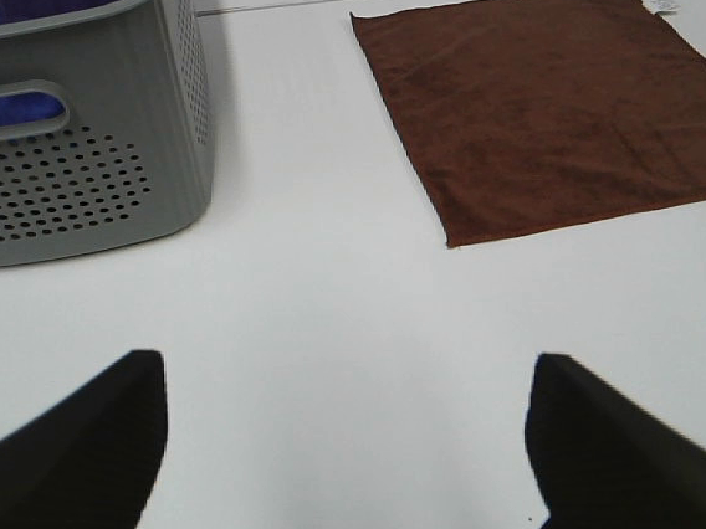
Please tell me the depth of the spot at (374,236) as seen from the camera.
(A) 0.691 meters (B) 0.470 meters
(B)
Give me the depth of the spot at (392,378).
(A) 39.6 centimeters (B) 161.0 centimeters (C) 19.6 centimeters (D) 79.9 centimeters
(A)
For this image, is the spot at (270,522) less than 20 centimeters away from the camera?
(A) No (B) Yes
(A)
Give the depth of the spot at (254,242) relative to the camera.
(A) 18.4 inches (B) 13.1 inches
(A)
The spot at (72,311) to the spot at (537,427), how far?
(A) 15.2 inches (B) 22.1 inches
(A)
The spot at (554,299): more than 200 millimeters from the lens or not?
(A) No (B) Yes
(B)
